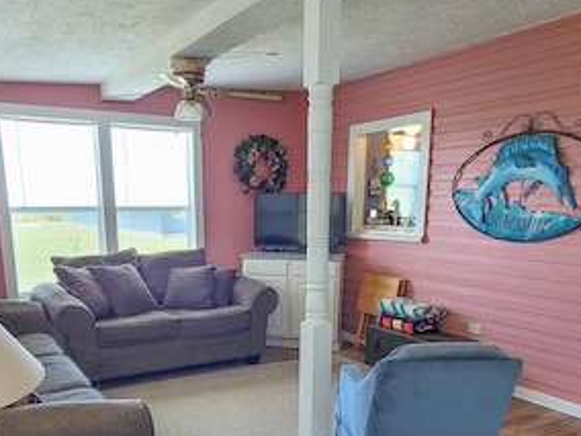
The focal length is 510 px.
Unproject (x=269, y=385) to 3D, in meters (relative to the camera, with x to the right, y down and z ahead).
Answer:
(-0.17, 1.30, 3.73)

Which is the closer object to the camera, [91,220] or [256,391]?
[256,391]

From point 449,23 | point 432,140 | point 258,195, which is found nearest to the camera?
point 449,23

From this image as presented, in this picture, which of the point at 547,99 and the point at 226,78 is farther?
the point at 226,78

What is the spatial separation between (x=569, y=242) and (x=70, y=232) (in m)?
4.04

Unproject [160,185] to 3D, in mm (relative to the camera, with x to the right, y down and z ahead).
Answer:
(-1311, -273, 5117)

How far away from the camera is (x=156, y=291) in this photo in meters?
4.45

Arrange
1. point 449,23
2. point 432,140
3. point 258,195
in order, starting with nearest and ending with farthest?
point 449,23, point 432,140, point 258,195

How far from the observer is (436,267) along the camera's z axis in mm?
4342

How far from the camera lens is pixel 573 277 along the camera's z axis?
3433 millimetres

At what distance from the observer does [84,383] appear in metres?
2.51

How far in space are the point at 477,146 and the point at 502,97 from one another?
35 cm

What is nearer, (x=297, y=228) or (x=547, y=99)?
(x=547, y=99)

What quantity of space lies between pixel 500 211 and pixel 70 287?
3312 millimetres

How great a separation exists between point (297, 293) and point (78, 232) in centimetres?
215

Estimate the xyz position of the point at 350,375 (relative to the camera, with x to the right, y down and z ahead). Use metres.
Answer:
(0.28, 0.77, 2.38)

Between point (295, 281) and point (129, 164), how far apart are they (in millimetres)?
1935

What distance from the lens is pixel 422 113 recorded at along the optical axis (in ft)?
14.7

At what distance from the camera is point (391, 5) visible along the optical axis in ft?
10.5

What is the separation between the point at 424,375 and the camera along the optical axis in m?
2.04

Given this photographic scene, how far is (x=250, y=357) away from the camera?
4309 mm

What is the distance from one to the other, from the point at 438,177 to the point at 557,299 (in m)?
1.33

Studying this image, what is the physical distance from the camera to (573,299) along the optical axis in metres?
3.42
